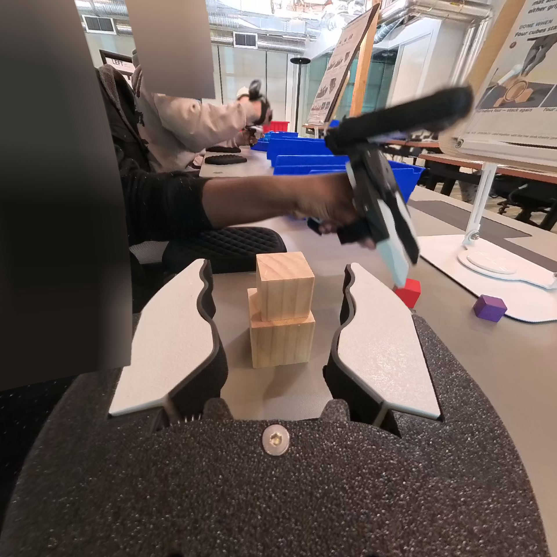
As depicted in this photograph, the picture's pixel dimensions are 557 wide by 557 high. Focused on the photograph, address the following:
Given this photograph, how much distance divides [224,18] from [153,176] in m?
7.144

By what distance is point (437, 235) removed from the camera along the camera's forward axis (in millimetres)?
454

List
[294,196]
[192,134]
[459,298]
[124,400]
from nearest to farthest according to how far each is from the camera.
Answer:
[124,400] < [294,196] < [459,298] < [192,134]

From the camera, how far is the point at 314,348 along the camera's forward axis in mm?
224

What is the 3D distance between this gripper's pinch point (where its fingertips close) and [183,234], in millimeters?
263

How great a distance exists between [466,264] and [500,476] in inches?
15.45

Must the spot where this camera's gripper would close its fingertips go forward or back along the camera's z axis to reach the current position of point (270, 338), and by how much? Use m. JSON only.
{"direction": "forward", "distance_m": 0.040}

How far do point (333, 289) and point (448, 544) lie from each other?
271 mm

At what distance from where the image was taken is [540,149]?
0.258 metres

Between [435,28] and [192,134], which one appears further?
[435,28]

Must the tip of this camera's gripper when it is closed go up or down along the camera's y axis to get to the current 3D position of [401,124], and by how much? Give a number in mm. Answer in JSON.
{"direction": "up", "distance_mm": 129}

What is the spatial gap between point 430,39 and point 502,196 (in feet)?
17.309

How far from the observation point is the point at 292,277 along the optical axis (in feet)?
0.536

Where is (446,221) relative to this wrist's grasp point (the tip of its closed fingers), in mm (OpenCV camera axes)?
(387, -123, 395)

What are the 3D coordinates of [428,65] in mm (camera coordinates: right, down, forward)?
(2913, -4148, 4543)

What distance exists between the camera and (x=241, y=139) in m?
1.350

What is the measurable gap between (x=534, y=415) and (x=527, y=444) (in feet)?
0.097

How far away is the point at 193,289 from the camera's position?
9.9cm

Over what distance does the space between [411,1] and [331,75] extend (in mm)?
4413

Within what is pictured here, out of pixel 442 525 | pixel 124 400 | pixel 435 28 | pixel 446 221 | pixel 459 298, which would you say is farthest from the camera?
pixel 435 28

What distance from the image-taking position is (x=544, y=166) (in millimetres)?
258

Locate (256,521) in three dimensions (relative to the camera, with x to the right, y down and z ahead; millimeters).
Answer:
(-4, 41, 39)

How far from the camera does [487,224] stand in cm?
53.2

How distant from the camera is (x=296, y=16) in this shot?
4.975 metres

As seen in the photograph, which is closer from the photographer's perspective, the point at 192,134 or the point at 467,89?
the point at 467,89

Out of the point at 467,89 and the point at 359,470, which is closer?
the point at 359,470

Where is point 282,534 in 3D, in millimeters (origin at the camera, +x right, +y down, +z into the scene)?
(1, 42, 38)
